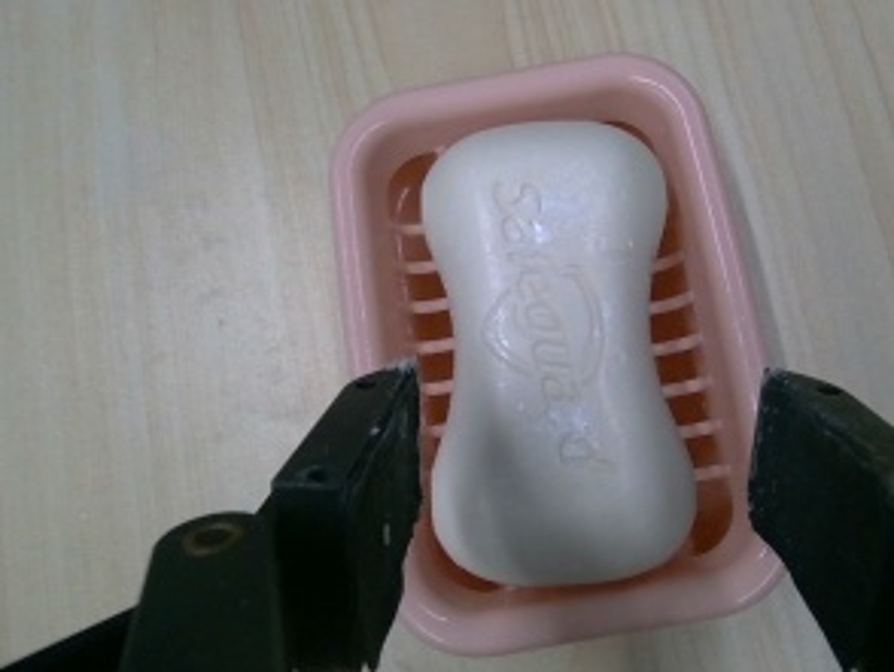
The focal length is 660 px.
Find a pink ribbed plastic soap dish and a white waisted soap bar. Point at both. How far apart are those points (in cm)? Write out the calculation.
Pink ribbed plastic soap dish: pixel (475, 615), depth ≈ 13.0 cm
White waisted soap bar: pixel (561, 466), depth ≈ 11.8 cm
Difference in the image plane ≈ 3.5 cm
Depth difference = 13.0 − 11.8 = 1.2 cm
Distance = √(difference in the image plane² + depth difference²) = √(3.5² + 1.2²) = 3.7 cm
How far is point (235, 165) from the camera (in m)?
0.182
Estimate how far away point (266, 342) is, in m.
0.173
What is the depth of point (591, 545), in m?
0.119
